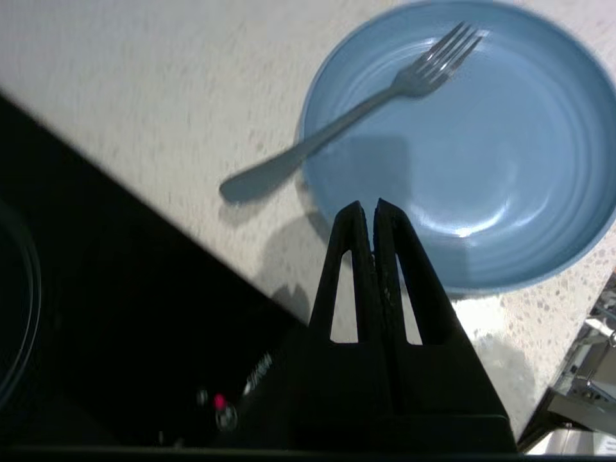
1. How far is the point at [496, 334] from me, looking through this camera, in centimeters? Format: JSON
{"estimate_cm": 23.0}
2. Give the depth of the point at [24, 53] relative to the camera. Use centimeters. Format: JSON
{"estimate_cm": 33.6}
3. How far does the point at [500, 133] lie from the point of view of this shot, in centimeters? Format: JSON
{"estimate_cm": 25.6}
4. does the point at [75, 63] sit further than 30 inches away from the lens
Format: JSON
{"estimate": false}
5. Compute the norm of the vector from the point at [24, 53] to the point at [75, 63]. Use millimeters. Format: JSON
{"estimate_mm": 49}
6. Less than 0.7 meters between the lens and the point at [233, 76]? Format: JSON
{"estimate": true}
